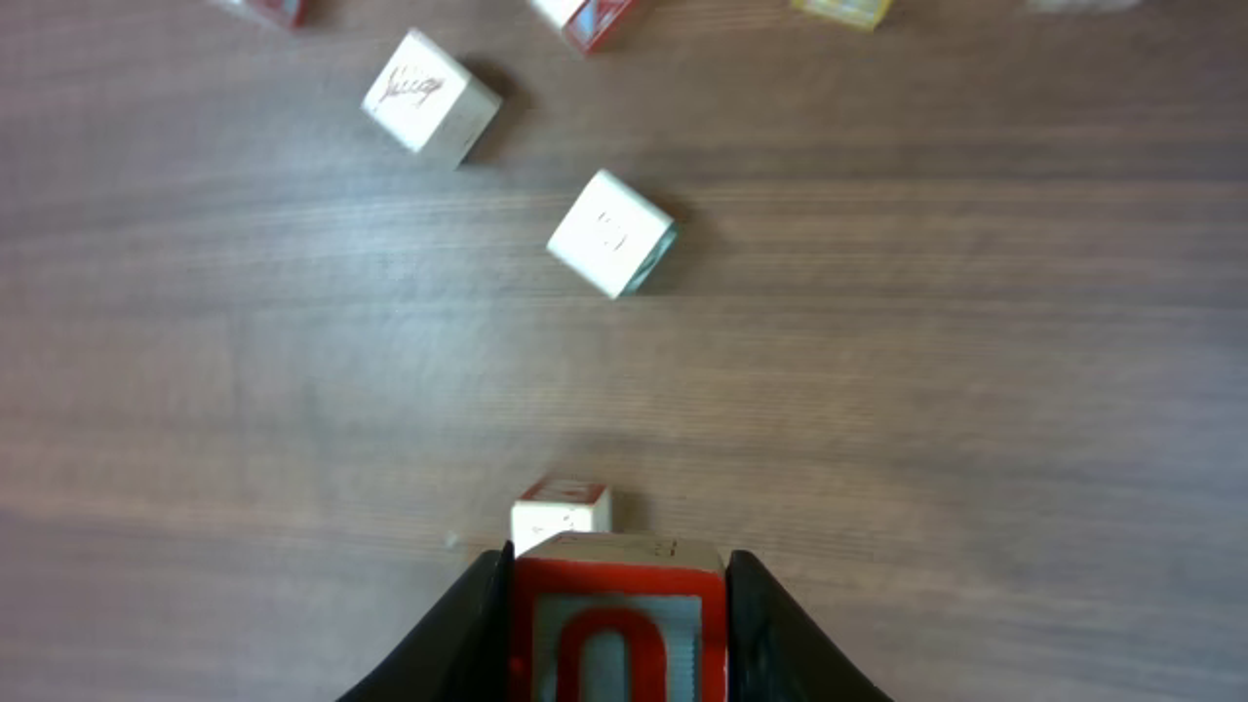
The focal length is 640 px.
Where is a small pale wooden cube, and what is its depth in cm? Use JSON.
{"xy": [566, 506], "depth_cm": 22.6}
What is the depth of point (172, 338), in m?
0.288
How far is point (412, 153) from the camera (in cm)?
25.6
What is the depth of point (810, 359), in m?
0.231
